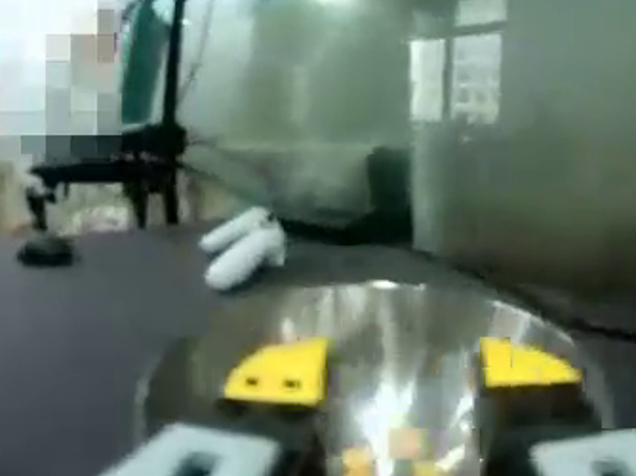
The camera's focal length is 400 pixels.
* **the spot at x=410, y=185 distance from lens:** 64 cm
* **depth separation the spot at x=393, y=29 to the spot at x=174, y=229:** 11 cm
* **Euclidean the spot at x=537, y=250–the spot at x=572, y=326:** 15 cm
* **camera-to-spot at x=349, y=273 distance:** 53 cm
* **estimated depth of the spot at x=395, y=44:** 59 cm
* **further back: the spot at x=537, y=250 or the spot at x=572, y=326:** the spot at x=537, y=250
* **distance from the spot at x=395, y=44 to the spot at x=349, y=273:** 38 cm
